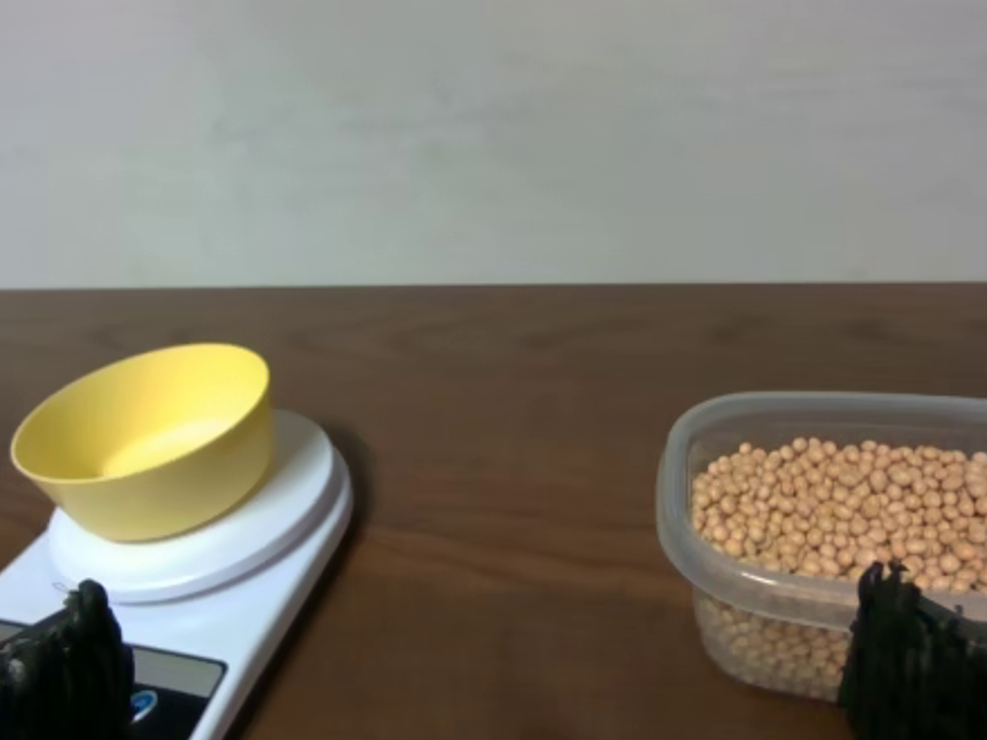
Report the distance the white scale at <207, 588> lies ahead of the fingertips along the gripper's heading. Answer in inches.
6.9 in
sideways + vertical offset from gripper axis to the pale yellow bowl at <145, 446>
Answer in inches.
Left 6.9 in / down 4.3 in
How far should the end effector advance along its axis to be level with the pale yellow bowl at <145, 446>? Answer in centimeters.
26.4 cm
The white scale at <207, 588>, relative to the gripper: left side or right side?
Left
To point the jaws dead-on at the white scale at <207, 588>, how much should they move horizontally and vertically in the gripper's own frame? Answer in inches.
Left 4.5 in / down 5.0 in
